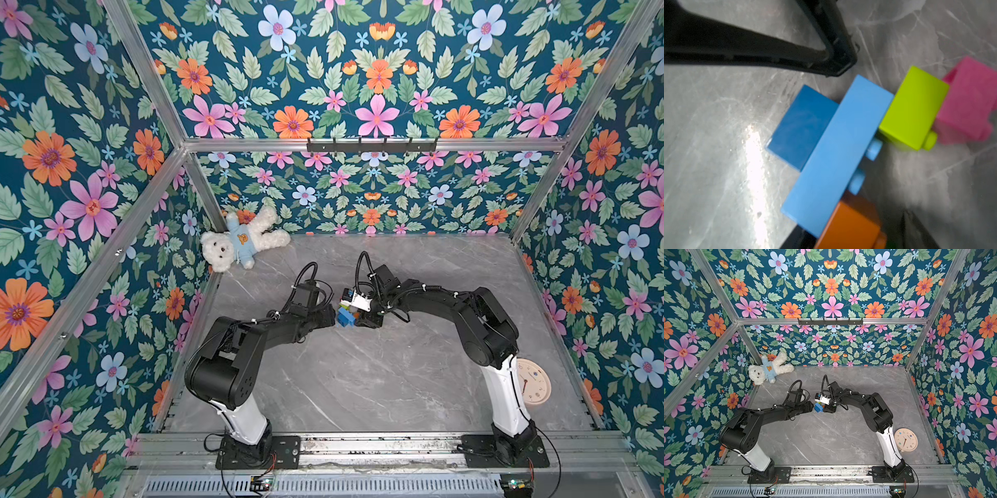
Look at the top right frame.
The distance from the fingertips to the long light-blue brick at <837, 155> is 0.044 m.
